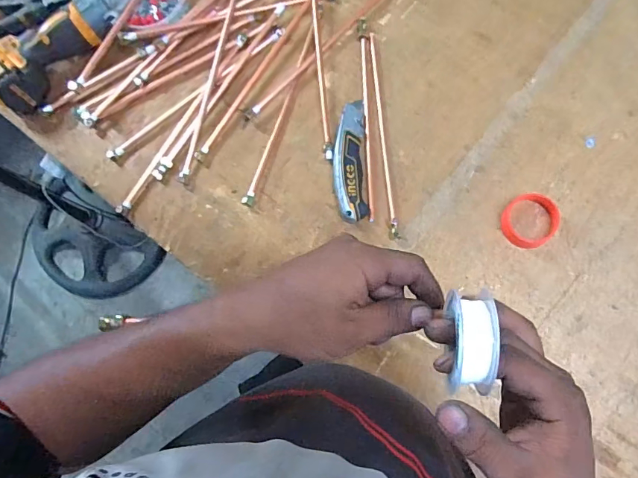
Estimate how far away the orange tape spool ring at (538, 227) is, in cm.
54.7
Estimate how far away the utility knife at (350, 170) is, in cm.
57.7
